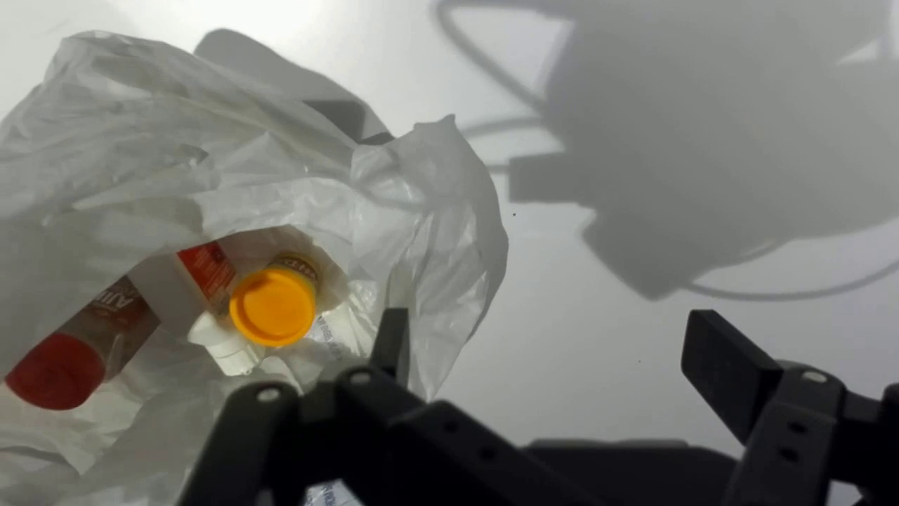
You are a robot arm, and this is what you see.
If the white cap located at [231, 348] were pushed to the right in the image, would it end up nearer the photo's centre?
=> yes
Shifting the red-capped bottle located at [95, 344] which way, left or right in the camera view, would widen the horizontal gap between it and the white cap located at [231, 348]?
=> left
